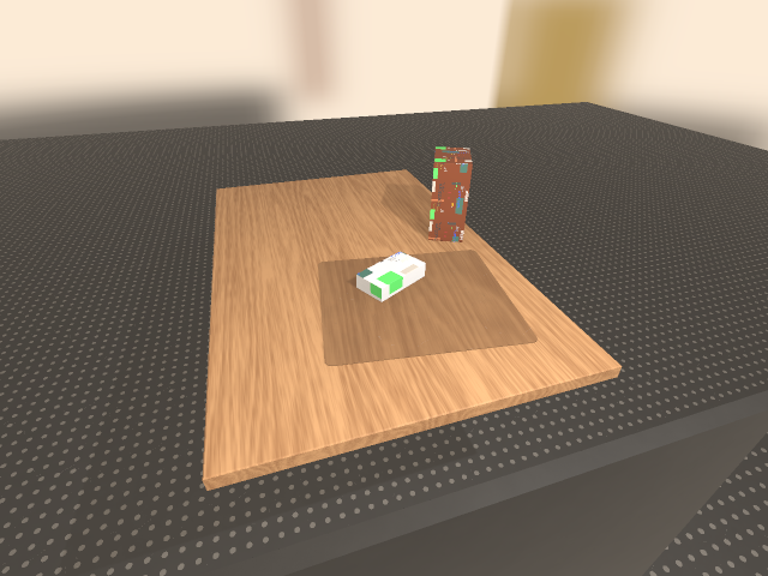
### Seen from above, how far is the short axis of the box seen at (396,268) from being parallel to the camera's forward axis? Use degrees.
About 46 degrees

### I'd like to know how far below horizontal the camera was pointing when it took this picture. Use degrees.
About 35 degrees

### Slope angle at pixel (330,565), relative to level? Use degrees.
About 89 degrees

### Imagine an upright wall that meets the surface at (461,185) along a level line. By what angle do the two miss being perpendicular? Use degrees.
About 90 degrees

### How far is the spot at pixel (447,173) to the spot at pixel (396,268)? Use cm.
About 25.8 cm

